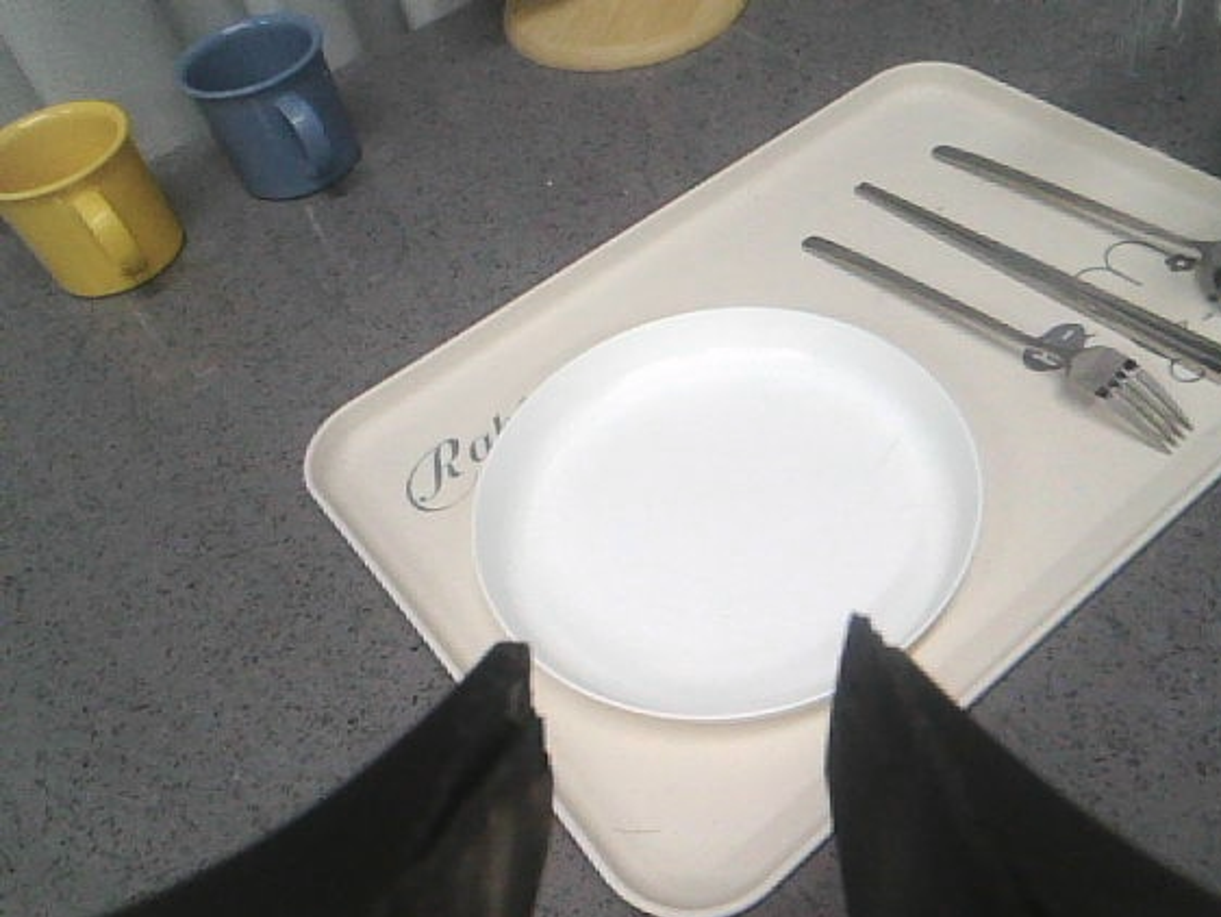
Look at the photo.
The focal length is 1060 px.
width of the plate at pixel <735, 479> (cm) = 18.2
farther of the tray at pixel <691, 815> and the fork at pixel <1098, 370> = fork
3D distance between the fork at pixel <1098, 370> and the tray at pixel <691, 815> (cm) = 22.9
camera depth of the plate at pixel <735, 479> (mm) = 406
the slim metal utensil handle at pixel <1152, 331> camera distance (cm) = 42.4
